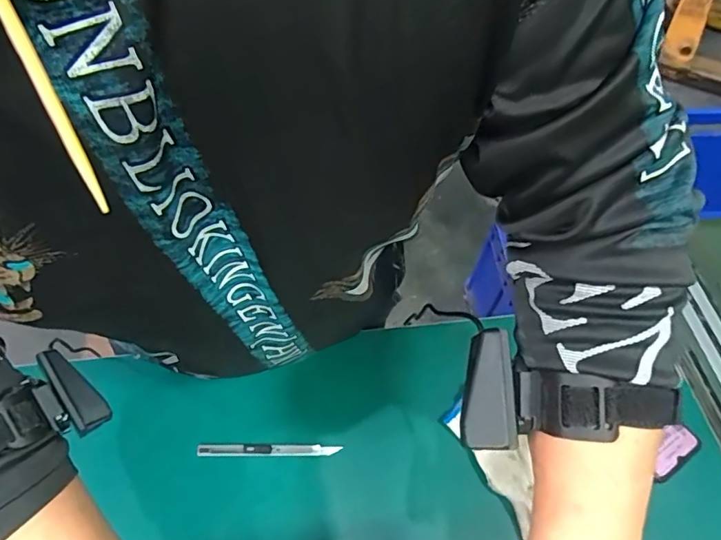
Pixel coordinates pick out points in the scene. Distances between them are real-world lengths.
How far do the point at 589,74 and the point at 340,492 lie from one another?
46.1 cm

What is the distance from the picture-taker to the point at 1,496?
319mm

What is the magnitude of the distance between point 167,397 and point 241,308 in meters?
0.307

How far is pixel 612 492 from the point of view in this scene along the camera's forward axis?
26.4 centimetres

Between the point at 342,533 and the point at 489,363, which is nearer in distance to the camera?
the point at 489,363

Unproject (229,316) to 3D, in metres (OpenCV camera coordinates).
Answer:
(-0.084, 0.030, 0.327)

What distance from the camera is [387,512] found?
0.519 meters

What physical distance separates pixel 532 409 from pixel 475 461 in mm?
290

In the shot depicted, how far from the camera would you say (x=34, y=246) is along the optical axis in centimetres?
21.2

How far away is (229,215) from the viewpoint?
242 millimetres

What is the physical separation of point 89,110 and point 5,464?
0.900 ft

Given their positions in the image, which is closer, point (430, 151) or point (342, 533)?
point (430, 151)

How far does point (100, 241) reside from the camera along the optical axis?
0.220 metres

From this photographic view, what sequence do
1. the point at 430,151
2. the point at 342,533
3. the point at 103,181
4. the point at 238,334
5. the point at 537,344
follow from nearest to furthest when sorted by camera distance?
the point at 103,181
the point at 430,151
the point at 537,344
the point at 238,334
the point at 342,533

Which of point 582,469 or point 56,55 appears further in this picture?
point 582,469

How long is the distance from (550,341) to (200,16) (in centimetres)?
23.4

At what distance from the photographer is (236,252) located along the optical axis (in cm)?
27.3

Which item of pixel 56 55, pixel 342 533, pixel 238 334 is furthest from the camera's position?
pixel 342 533

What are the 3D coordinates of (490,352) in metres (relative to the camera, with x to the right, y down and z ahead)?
(0.077, 0.049, 0.306)

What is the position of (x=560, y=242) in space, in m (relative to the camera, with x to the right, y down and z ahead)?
(0.108, -0.015, 0.285)

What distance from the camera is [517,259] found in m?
0.313

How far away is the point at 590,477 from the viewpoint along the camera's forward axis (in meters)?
0.269

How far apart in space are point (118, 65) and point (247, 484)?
483 millimetres
